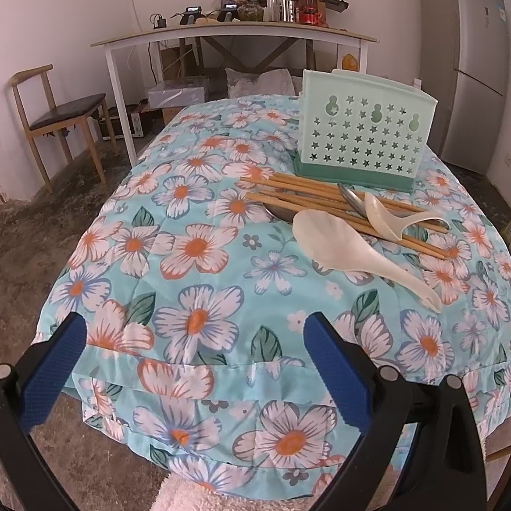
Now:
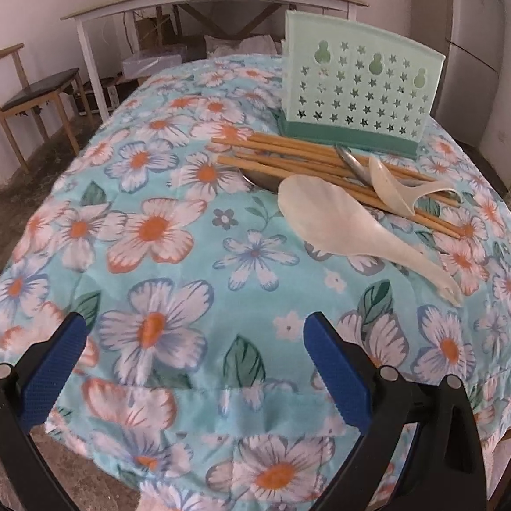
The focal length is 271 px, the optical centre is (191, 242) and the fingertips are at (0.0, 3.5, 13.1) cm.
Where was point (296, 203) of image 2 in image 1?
[306, 231]
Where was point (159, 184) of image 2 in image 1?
[199, 213]
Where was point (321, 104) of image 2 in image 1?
[330, 148]
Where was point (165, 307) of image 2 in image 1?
[207, 305]
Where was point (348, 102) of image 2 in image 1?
[352, 146]
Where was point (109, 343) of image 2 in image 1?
[163, 331]
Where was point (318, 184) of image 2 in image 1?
[324, 216]
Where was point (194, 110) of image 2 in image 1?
[224, 150]
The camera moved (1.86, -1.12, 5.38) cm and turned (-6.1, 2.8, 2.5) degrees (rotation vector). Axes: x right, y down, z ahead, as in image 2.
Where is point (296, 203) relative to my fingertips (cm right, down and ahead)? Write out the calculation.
In image 1: (306, 231)
Lens distortion: small
With the camera's turn undone = (306, 231) rotated by (6.1, -2.8, -2.5) degrees = (291, 198)
Parallax in x = 291 - 296 = -5 px, too small to triangulate
Depth by eye ~ 17.6 cm
Right of the camera ~ 7.3 cm
Down from the camera ~ -2.7 cm
From the fingertips = (right, down, depth) - fingertips = (7.3, -2.7, 17.6) - (0.0, 3.5, 13.1) = (7.3, -6.2, 4.5) cm
If I closed now, would that point be between the fingertips? no
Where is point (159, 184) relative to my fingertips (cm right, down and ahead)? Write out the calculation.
In image 1: (199, 213)
Lens distortion: small
With the camera's turn undone = (199, 213) rotated by (6.1, -2.8, -2.5) degrees = (184, 183)
Parallax in x = 184 - 159 = 25 px
Pixels from centre = 184 - 191 = -7 px
Depth = (focal length * move right - pixels from centre * move ahead) / parallax = (271 * 1.86 - (-7) * 5.38) / 25 = (504.06 - (-37.66)) / 25 = 541.72 / 25 = 21.7 cm
Right of the camera = (x - centre x) * depth / focal length = (159 - 191) * 21.7 / 271 = -2.6 cm
Down from the camera = (y - centre y) * depth / focal length = (184 - 242) * 21.7 / 271 = -4.6 cm
From the fingertips = (right, down, depth) - fingertips = (-2.6, -4.6, 21.7) - (0.0, 3.5, 13.1) = (-2.6, -8.1, 8.6) cm
If I closed now, would that point be between the fingertips? no
